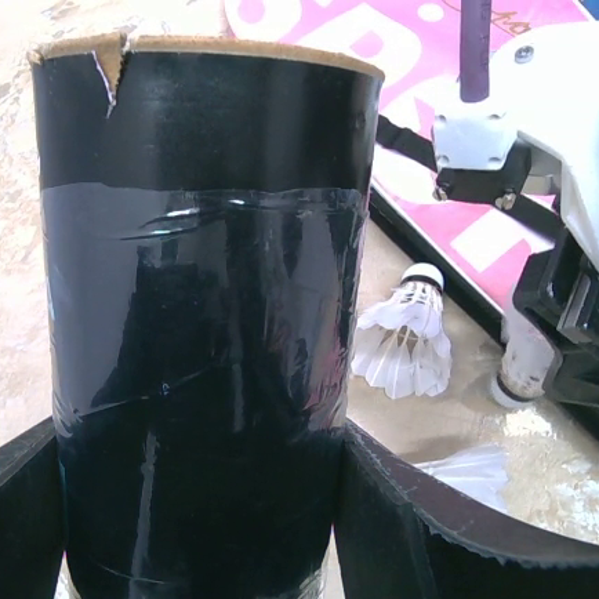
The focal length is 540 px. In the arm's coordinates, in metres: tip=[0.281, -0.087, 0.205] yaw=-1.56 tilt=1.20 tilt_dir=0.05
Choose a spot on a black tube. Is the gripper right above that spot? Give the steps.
Black tube: at (207, 164)
Spot straight below the gripper: (204, 424)
Error right in the picture ~ 0.011 m
Error up in the picture ~ 0.023 m
Picture right, in the arm's axes = (cos(yaw), sin(yaw)) = (cos(-1.56), sin(-1.56)) = (0.011, -1.000)
Picture up, in the arm's axes = (-sin(yaw), cos(yaw)) = (1.000, 0.011)
Move = error right * picture right + error up * picture up = 0.011 * (0.011, -1.000) + 0.023 * (1.000, 0.011) = (0.023, -0.011) m
Goal = tip + move = (0.281, -0.087) + (0.023, -0.011) = (0.304, -0.098) m
Distance to move = sqrt(0.023**2 + (-0.011)**2) = 0.025 m
Lined up (within 0.02 m)? 0.025 >= 0.02, so no
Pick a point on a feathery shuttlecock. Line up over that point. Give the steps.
Feathery shuttlecock: at (400, 341)
Spot straight below the gripper: (204, 424)
Error right in the picture ~ 0.097 m
Error up in the picture ~ 0.085 m
Picture right, in the arm's axes = (cos(yaw), sin(yaw)) = (cos(-1.56), sin(-1.56)) = (0.011, -1.000)
Picture up, in the arm's axes = (-sin(yaw), cos(yaw)) = (1.000, 0.011)
Move = error right * picture right + error up * picture up = 0.097 * (0.011, -1.000) + 0.085 * (1.000, 0.011) = (0.086, -0.096) m
Goal = tip + move = (0.281, -0.087) + (0.086, -0.096) = (0.367, -0.183) m
Distance to move = sqrt(0.086**2 + (-0.096)**2) = 0.129 m
Lined up before the move (within 0.02 m)? 0.129 >= 0.02, so no
